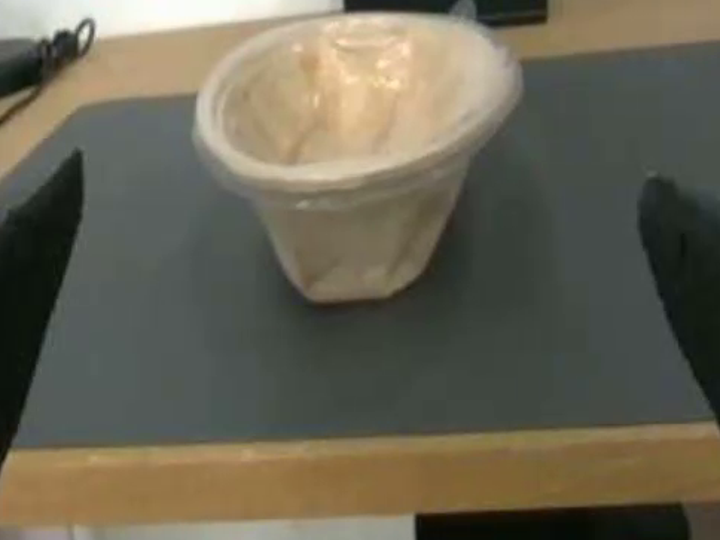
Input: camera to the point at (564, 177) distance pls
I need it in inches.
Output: 16.6 inches
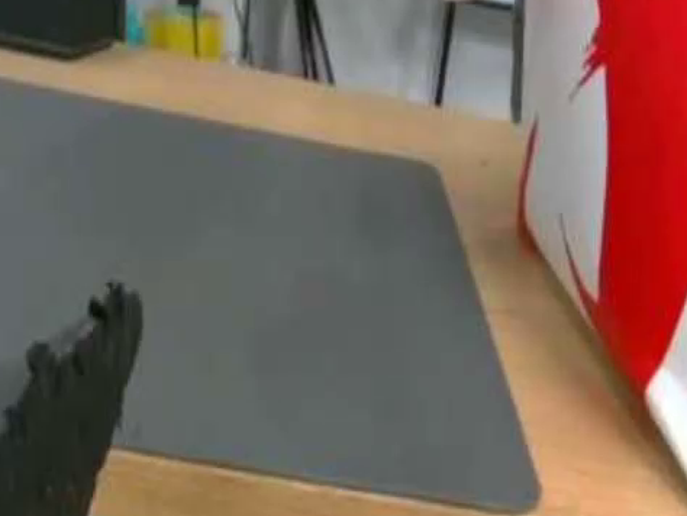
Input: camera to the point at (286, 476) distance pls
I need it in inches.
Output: 9.8 inches
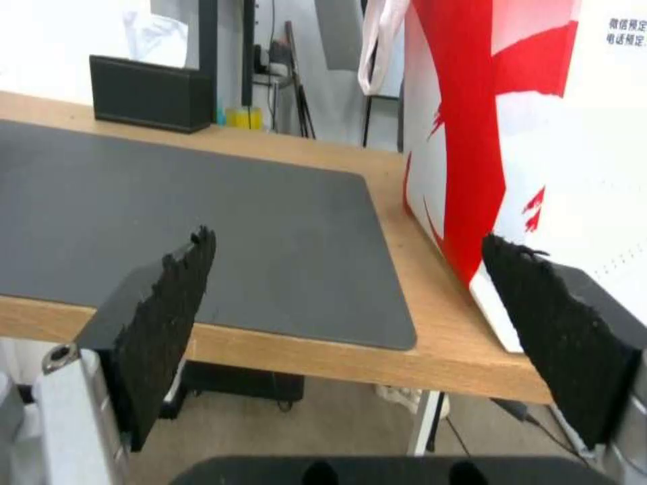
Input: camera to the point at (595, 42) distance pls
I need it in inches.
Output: 7.1 inches
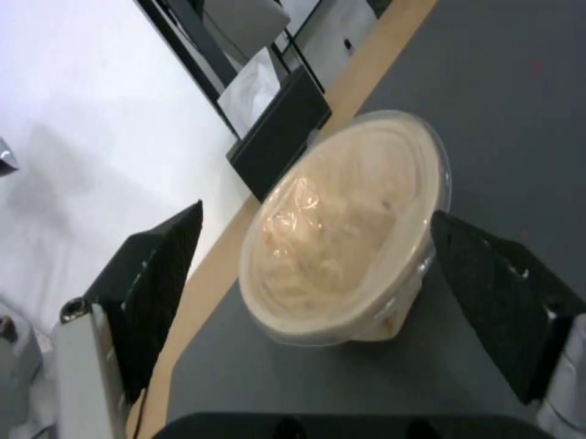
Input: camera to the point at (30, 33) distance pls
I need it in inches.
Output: 21.8 inches
